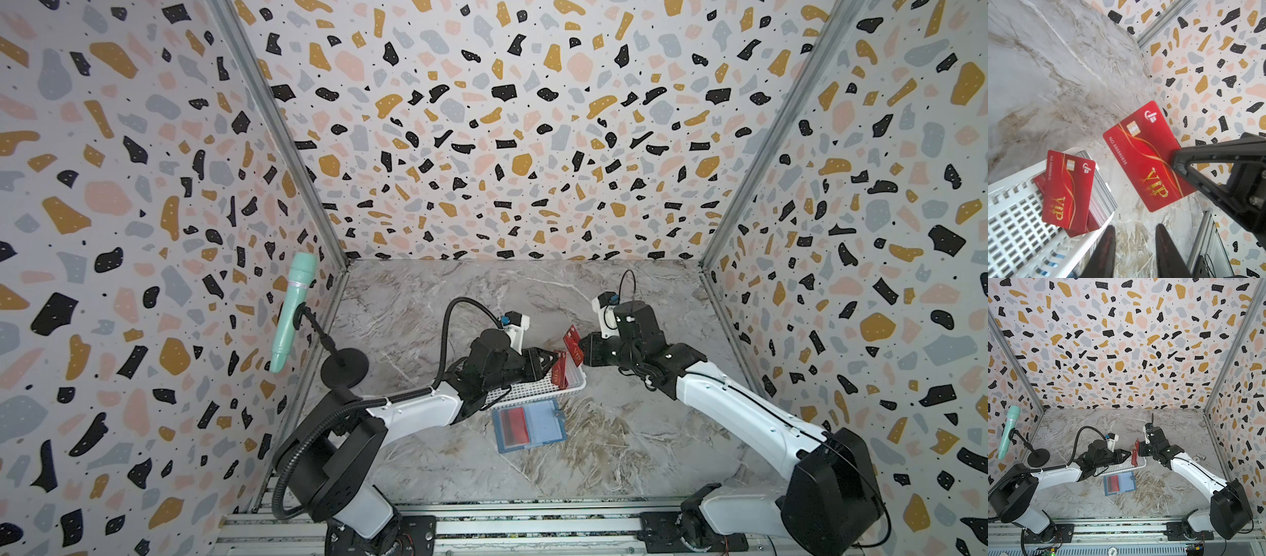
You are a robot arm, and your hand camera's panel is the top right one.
Measured along the approach axis, the fingertips are short of the held card at pixel x=1144, y=156 by 6 centimetres.
Measured sideways from the fingers, the position of the held card at pixel x=1144, y=156 is 1 centimetre to the right.
